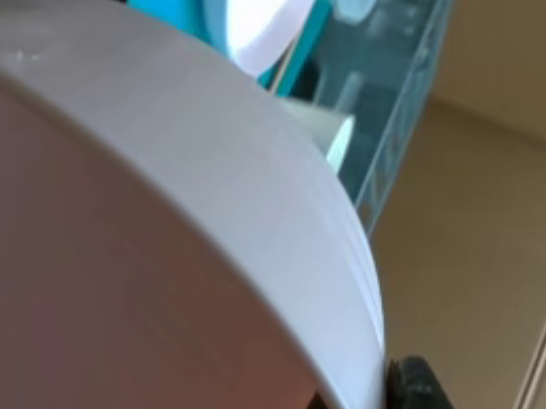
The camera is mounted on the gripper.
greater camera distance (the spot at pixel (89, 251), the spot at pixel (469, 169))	The spot at pixel (469, 169)
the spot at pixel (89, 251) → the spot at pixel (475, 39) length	856 mm
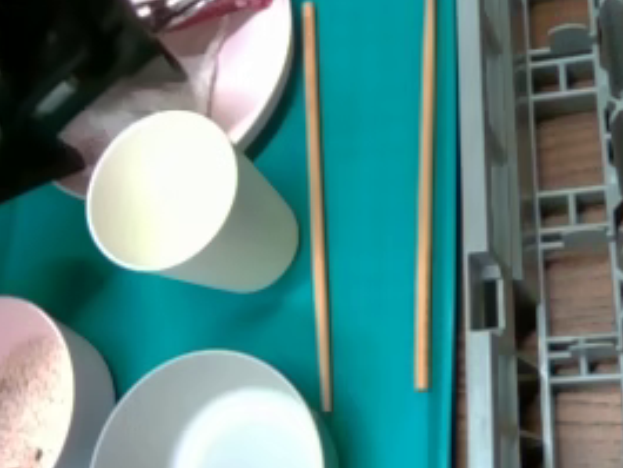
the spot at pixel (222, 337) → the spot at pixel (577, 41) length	241 mm
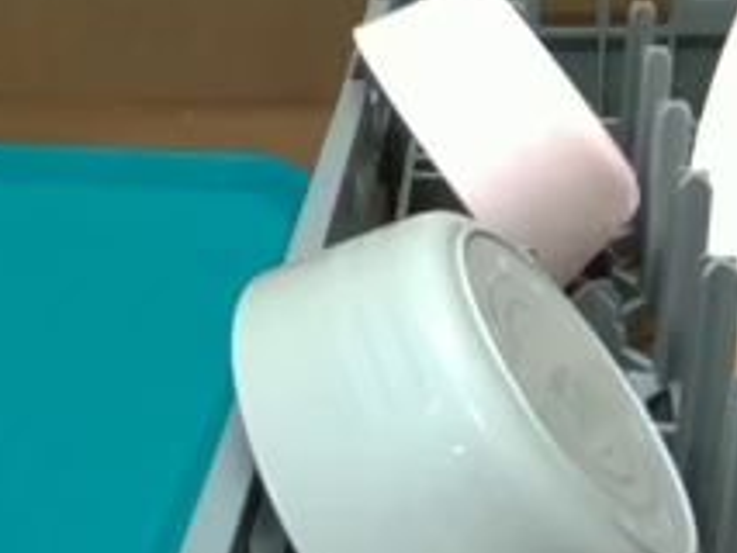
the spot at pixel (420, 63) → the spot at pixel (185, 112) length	316 mm
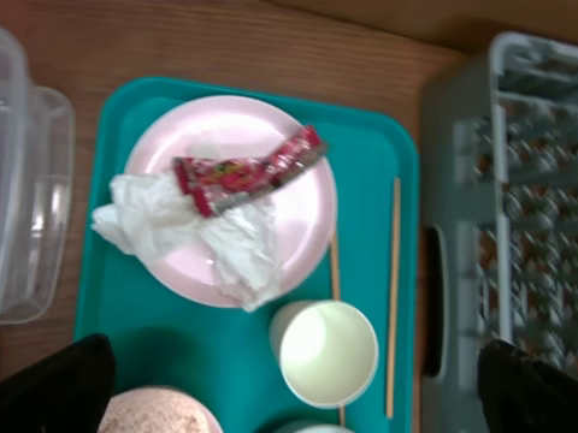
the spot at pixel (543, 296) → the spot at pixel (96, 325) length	454 mm
